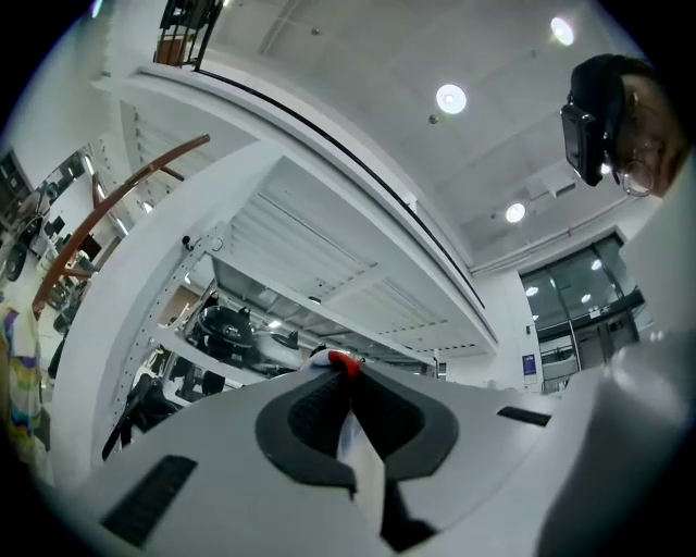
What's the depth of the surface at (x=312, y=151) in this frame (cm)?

113.0 cm

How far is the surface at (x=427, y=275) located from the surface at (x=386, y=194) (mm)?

915 mm

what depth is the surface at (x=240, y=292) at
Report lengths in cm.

103.7 cm

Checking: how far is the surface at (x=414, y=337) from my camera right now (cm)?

358.1 cm

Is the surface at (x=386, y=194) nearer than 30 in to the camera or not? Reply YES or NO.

NO

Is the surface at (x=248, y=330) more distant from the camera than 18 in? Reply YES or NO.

YES

